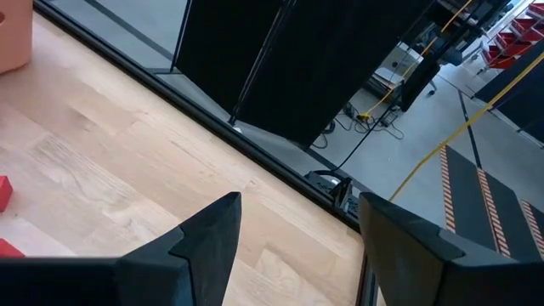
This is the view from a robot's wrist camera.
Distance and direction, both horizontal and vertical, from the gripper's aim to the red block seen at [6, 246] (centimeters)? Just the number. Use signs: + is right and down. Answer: [-26.5, 11.8]
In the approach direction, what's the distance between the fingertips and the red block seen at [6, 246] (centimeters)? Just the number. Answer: 11.5
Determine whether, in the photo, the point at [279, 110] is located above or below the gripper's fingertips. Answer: above
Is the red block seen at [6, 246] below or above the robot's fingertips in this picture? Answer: below
